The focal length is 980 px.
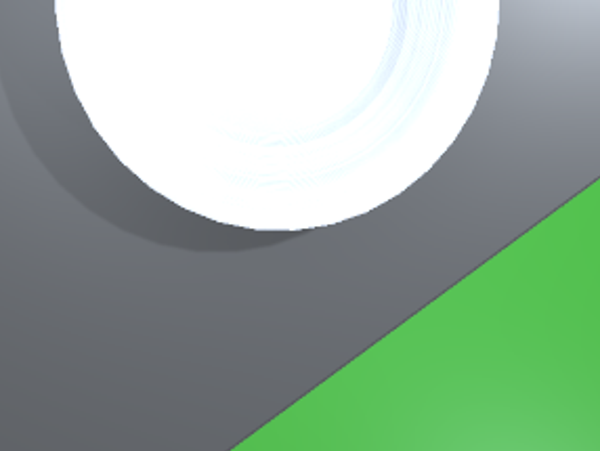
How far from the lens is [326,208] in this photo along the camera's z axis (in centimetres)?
36.3

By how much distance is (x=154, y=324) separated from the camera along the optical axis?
0.370 metres

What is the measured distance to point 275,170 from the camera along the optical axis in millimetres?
365

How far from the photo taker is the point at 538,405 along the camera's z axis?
47.30 inches

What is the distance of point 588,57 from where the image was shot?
0.405 metres

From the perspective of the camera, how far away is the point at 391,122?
0.374 m
